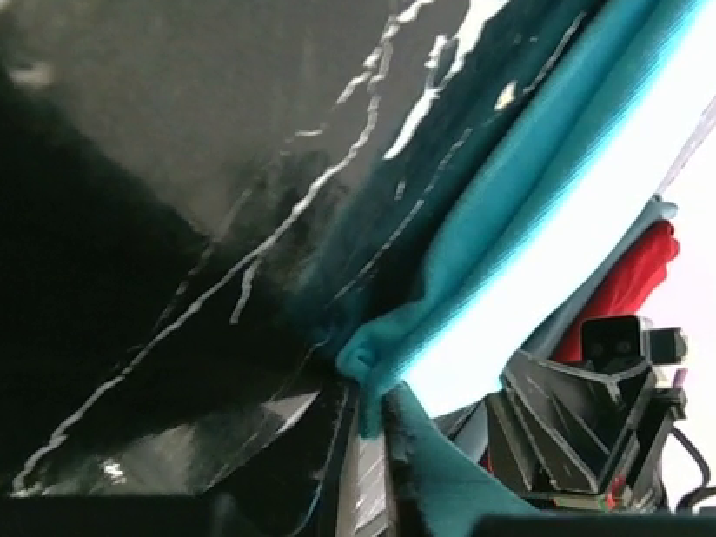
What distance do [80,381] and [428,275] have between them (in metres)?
0.074

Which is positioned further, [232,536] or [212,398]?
[212,398]

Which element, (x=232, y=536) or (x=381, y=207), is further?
(x=381, y=207)

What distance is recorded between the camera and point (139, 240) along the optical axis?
0.066m

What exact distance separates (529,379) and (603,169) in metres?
0.194

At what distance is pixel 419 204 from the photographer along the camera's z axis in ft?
0.402

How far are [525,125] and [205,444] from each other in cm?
8.2

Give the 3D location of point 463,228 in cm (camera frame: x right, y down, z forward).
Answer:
(2.0, -0.8, 13.0)

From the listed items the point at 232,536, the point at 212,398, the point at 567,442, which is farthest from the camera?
the point at 567,442

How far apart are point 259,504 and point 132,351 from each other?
23mm

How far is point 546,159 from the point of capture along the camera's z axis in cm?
13.1

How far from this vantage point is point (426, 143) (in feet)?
0.355

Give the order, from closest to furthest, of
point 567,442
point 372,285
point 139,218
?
point 139,218, point 372,285, point 567,442

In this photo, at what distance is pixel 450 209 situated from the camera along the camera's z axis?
138 millimetres

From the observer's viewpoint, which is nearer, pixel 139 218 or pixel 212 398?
pixel 139 218

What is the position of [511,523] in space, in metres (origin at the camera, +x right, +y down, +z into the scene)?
(0.008, 0.014, 0.036)

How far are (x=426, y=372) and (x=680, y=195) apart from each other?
68.3 cm

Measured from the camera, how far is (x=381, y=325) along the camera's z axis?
13.4 centimetres

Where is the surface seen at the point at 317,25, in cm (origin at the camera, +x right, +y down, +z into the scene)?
(-0.4, -2.4, 6.8)

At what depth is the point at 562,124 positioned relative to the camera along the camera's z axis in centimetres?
13.0

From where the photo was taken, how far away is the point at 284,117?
0.240 ft

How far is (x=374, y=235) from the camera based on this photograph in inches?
4.50
